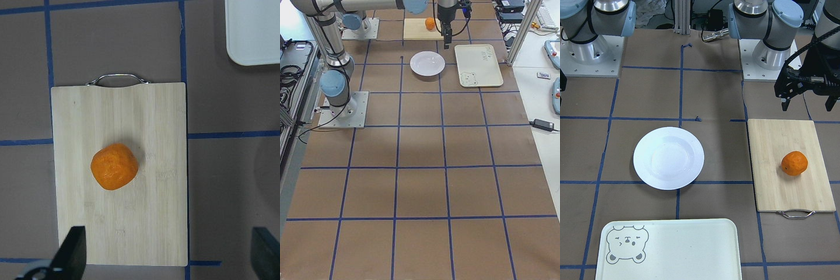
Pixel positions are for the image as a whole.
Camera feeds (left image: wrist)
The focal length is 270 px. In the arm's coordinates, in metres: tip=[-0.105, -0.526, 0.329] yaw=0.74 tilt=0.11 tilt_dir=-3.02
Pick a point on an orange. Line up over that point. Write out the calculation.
Orange: at (114, 166)
Where the gripper would land: (168, 163)
Error right in the picture ≈ -0.083 m
Error up in the picture ≈ 0.005 m
Picture right, in the arm's axes = (cos(yaw), sin(yaw)) = (cos(0.74), sin(0.74)) = (0.738, 0.674)
Picture up, in the arm's axes = (-sin(yaw), cos(yaw)) = (-0.674, 0.738)
Move = error right × picture right + error up × picture up = -0.083 × (0.738, 0.674) + 0.005 × (-0.674, 0.738) = (-0.065, -0.052) m
Target = tip + move = (-0.105, -0.526) + (-0.065, -0.052) = (-0.170, -0.578) m
Distance to move = √((-0.065)² + (-0.052)²) = 0.083 m
Lined up to begin with (within 0.02 m)? 0.083 ≥ 0.02, so no
